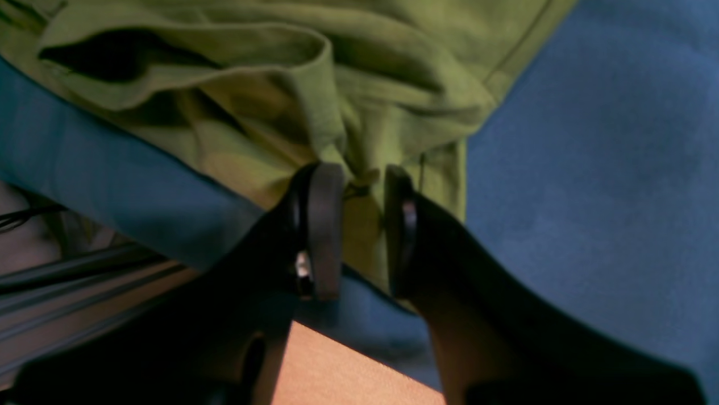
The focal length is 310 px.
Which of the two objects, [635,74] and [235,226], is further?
[235,226]

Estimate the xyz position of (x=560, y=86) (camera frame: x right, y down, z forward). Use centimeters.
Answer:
(7.7, -4.4, 11.9)

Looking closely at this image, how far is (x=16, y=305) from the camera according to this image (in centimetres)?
23.5

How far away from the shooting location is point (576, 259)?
0.403 ft

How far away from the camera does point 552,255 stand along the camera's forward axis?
0.125 m

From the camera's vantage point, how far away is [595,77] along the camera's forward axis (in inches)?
4.54

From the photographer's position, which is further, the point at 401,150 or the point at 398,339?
the point at 398,339

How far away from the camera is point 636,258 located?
0.117m

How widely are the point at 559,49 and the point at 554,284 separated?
0.092 meters

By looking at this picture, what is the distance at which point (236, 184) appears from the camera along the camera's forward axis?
5.53 inches

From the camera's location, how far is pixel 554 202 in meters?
0.123

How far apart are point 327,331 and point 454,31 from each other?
0.143m

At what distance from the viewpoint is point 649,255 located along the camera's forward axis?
0.116 m

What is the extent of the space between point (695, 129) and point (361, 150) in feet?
0.392

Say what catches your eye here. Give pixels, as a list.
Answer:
- t-shirt (314, 83)

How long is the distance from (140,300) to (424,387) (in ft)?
0.993

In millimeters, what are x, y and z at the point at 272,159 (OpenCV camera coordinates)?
(-38, -19, 138)
